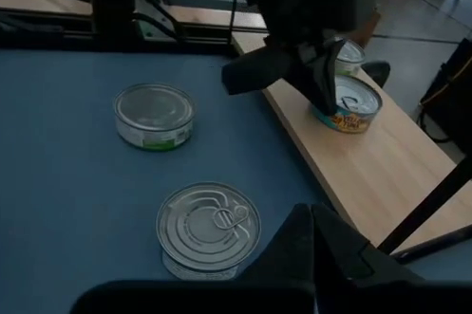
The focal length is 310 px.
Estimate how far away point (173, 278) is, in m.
0.25
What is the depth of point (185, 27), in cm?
51.6
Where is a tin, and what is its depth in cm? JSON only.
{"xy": [153, 105], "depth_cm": 33.9}
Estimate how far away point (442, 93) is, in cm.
227.1
